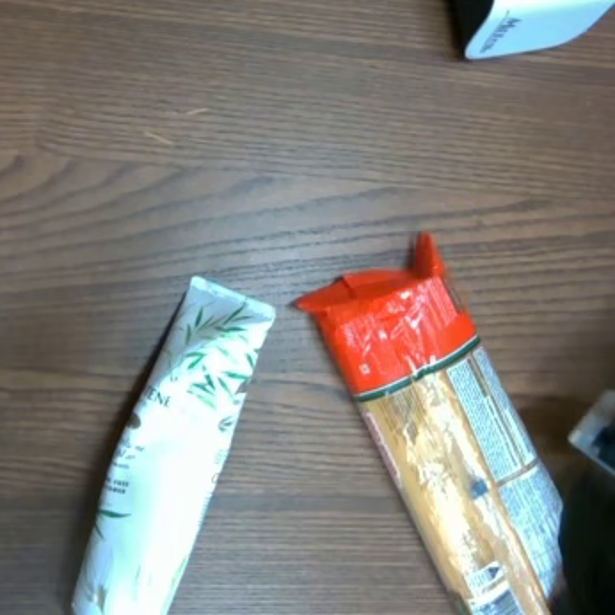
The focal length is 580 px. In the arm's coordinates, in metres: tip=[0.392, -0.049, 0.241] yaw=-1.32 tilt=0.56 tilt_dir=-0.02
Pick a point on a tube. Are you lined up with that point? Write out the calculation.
Tube: at (175, 447)
Where the gripper would land: (180, 394)
Error right in the image ≈ -0.003 m
Error up in the image ≈ -0.027 m
Image right, in the arm's axes = (cos(yaw), sin(yaw)) = (cos(-1.32), sin(-1.32)) = (0.248, -0.969)
Image up, in the arm's axes = (-sin(yaw), cos(yaw)) = (0.969, 0.248)
Move = error right × image right + error up × image up = -0.003 × (0.248, -0.969) + (-0.027) × (0.969, 0.248) = (-0.027, -0.004) m
Goal = tip + move = (0.392, -0.049) + (-0.027, -0.004) = (0.365, -0.053) m
Distance to move = √((-0.027)² + (-0.004)²) = 0.027 m
Lined up (within 0.02 m)? 0.027 ≥ 0.02, so no
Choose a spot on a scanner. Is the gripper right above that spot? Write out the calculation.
Scanner: at (535, 7)
Where the gripper would land: (180, 394)
Error right in the image ≈ 0.199 m
Error up in the image ≈ 0.221 m
Image right, in the arm's axes = (cos(yaw), sin(yaw)) = (cos(-1.32), sin(-1.32)) = (0.248, -0.969)
Image up, in the arm's axes = (-sin(yaw), cos(yaw)) = (0.969, 0.248)
Move = error right × image right + error up × image up = 0.199 × (0.248, -0.969) + 0.221 × (0.969, 0.248) = (0.264, -0.138) m
Goal = tip + move = (0.392, -0.049) + (0.264, -0.138) = (0.656, -0.187) m
Distance to move = √(0.264² + (-0.138)²) = 0.298 m
Lined up (within 0.02 m)? 0.298 ≥ 0.02, so no
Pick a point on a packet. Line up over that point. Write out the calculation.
Packet: at (448, 447)
Where the gripper would land: (180, 394)
Error right in the image ≈ 0.156 m
Error up in the image ≈ -0.033 m
Image right, in the arm's axes = (cos(yaw), sin(yaw)) = (cos(-1.32), sin(-1.32)) = (0.248, -0.969)
Image up, in the arm's axes = (-sin(yaw), cos(yaw)) = (0.969, 0.248)
Move = error right × image right + error up × image up = 0.156 × (0.248, -0.969) + (-0.033) × (0.969, 0.248) = (0.007, -0.159) m
Goal = tip + move = (0.392, -0.049) + (0.007, -0.159) = (0.399, -0.208) m
Distance to move = √(0.007² + (-0.159)²) = 0.159 m
Lined up to begin with (within 0.02 m)? 0.159 ≥ 0.02, so no
